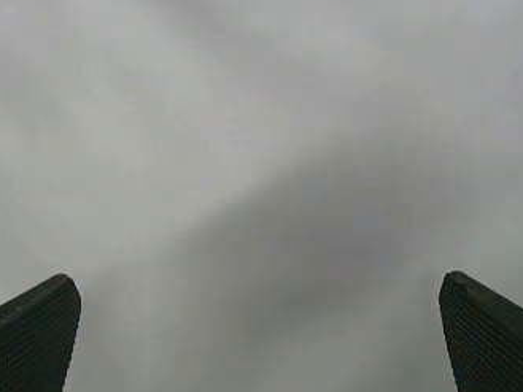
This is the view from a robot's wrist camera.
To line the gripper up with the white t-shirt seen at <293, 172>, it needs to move 0.4in to the right.
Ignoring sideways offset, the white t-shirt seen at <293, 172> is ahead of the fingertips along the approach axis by 1.8in.
